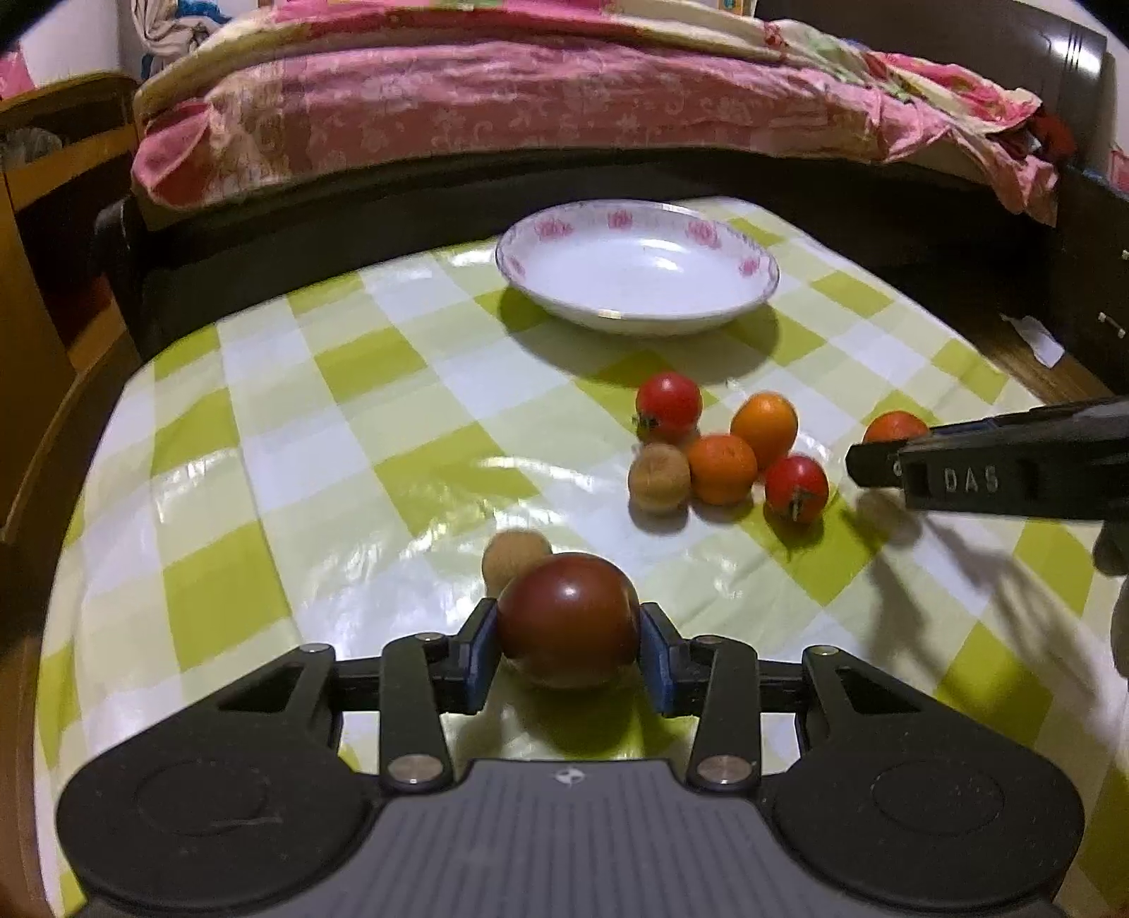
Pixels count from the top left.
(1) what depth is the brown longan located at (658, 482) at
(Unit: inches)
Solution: 7.7 inches.
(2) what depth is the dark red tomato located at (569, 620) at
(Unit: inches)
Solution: 4.9 inches.
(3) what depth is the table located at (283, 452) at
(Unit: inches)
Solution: 8.8 inches.
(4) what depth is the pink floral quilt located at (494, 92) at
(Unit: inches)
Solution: 12.4 inches.
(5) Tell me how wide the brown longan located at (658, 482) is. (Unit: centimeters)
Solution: 2.4 centimeters.
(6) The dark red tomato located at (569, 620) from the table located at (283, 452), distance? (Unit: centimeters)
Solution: 17.6 centimeters.
